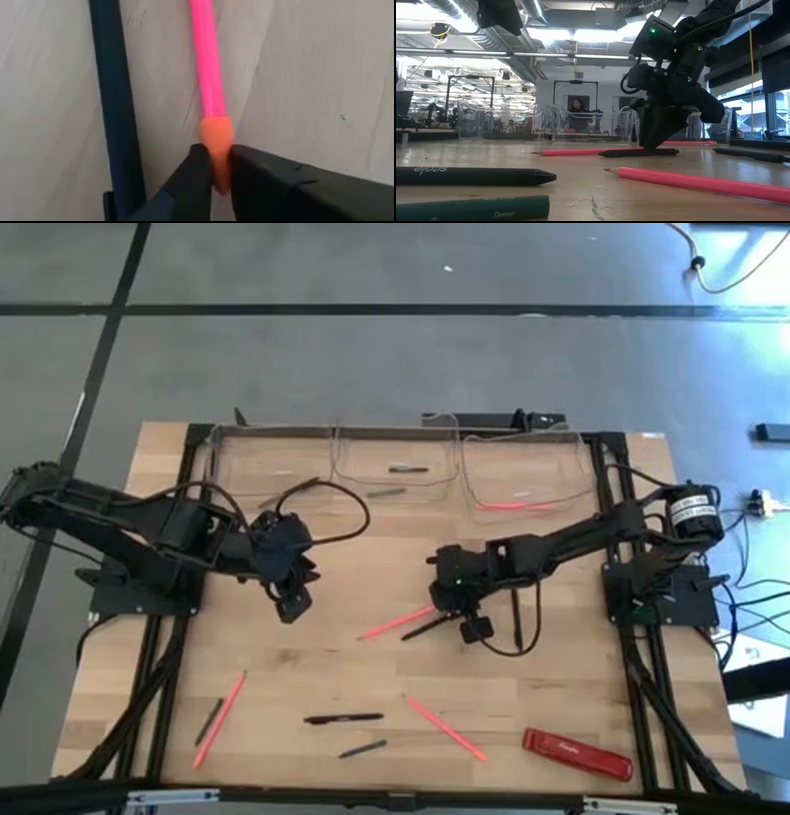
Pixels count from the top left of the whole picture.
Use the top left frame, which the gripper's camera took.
the depth at the black pencil located at (111, 79)?
10.1 centimetres

Pixel (318, 104) is how far from the camera?
11.3 centimetres

Which lies at the greater depth: pixel (123, 40) or pixel (322, 177)?
pixel (123, 40)

How far does pixel (310, 1) lie from the point of view of this shot?
11.7 centimetres

Depth of pixel (31, 146) from the viewer?
10.2 centimetres

Looking at this photo, is pixel (236, 153) or pixel (334, 57) farther from where the picture was taken?
pixel (334, 57)

From the camera's point of view, is the pink pencil located at (201, 28) more than 20 centimetres away?
no

